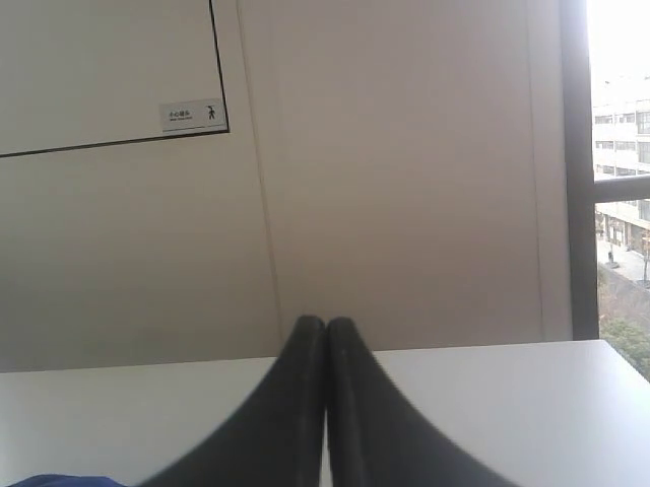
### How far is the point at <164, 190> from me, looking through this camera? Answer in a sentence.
It's roughly 87.5 cm from the lens.

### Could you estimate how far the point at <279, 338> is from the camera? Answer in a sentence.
It's about 89.4 cm away.

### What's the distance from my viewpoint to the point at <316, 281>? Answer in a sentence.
The camera is 87.0 cm from the point at <316, 281>.

